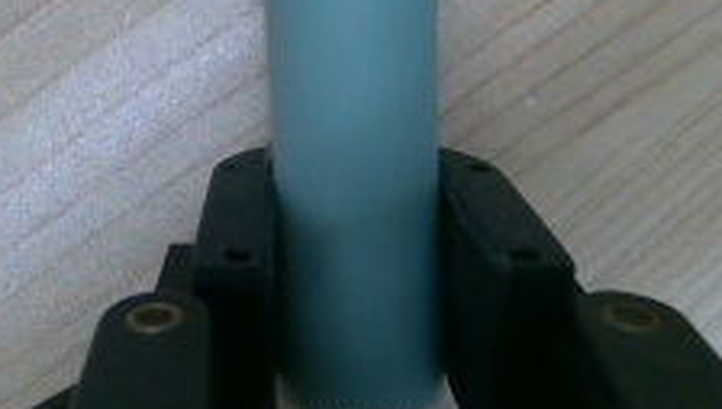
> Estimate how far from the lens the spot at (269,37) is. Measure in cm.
It's roughly 8.3 cm from the lens.
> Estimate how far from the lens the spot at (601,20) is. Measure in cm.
It's roughly 11.3 cm from the lens.
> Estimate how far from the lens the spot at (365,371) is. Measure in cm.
It's roughly 8.7 cm from the lens.
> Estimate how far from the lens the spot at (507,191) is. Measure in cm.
It's roughly 8.6 cm from the lens.
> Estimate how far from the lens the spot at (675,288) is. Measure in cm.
It's roughly 11.8 cm from the lens.
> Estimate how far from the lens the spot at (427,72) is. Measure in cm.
It's roughly 8.2 cm from the lens.
